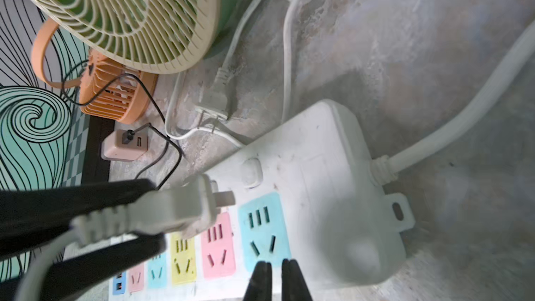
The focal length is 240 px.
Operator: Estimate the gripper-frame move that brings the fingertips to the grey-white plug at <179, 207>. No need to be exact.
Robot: That's 0.04 metres to the left, 0.02 metres up and 0.01 metres forward.
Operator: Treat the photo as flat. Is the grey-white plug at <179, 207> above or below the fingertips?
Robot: In the photo, the grey-white plug at <179, 207> is above the fingertips.
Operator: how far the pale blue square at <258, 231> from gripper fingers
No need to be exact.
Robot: It measures 0.04 metres.
